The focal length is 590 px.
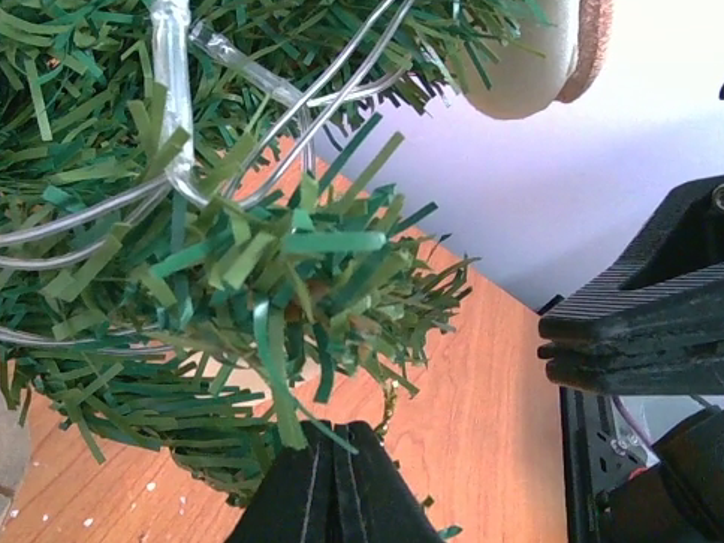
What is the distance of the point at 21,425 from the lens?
8.90 inches

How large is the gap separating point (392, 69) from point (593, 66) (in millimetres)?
44

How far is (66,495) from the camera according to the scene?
0.27 metres

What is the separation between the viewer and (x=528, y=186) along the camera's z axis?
679 mm

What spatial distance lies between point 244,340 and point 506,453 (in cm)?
44.3

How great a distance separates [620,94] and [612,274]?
1.848 feet

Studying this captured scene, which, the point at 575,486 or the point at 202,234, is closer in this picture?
the point at 202,234

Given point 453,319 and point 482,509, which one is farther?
point 453,319

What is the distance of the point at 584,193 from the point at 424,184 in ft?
0.59

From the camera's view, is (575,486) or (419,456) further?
(575,486)

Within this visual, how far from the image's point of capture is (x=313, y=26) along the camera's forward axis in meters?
0.11

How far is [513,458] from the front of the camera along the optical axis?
47.5 cm

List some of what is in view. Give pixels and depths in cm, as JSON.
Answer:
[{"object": "low branch", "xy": [301, 259], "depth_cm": 6.3}]

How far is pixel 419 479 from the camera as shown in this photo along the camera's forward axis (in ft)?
1.32

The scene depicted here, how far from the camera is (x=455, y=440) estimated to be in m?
0.45

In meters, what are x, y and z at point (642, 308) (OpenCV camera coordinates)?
(0.044, 0.006, 0.094)

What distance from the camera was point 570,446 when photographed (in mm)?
528

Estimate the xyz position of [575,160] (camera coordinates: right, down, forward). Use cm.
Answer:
(23.3, -12.2, 65.2)
